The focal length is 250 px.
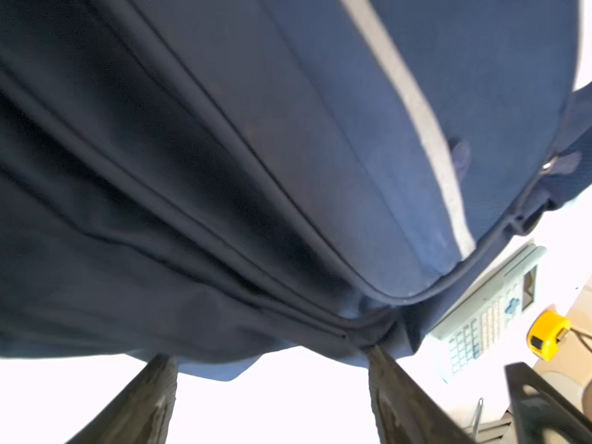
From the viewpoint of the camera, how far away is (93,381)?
0.422 feet

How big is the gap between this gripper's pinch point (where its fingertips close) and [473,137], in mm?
119

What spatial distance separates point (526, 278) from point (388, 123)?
1.036 ft

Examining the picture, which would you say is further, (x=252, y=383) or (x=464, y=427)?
(x=464, y=427)

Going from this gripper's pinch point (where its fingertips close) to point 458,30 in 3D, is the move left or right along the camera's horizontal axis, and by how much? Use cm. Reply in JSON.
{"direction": "right", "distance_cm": 6.4}

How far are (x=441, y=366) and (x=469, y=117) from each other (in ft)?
0.88

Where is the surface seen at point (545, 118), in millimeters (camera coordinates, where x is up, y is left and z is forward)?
(44, -114, 125)

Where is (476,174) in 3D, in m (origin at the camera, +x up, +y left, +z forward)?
(0.020, -0.081, 0.121)

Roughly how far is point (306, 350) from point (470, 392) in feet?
1.01

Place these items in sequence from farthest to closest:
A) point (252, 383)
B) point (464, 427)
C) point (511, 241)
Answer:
1. point (464, 427)
2. point (511, 241)
3. point (252, 383)

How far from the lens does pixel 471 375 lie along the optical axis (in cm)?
34.8

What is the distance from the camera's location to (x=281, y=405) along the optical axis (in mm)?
203

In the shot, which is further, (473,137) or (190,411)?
(190,411)

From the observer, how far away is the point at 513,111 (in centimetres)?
11.5

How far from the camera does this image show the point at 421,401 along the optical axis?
0.07 metres

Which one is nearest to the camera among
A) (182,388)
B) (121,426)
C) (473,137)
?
(121,426)

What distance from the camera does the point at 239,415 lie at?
185 mm

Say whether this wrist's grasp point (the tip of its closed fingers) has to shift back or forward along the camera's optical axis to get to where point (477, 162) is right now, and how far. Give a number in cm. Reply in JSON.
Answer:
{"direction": "forward", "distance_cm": 2.5}

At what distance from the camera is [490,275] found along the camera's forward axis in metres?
0.29

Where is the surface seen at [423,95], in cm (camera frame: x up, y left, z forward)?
(4.0, -4.3, 8.9)

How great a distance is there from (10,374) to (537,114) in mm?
275

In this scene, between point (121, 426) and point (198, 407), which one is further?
point (198, 407)

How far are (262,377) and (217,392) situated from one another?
33 millimetres

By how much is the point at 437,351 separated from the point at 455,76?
267 millimetres

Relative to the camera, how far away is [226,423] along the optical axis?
0.18 meters

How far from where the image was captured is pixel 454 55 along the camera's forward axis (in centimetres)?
9.2

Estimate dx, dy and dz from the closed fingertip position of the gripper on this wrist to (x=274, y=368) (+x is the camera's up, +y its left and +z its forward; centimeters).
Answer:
(-5.3, 0.8, 9.3)
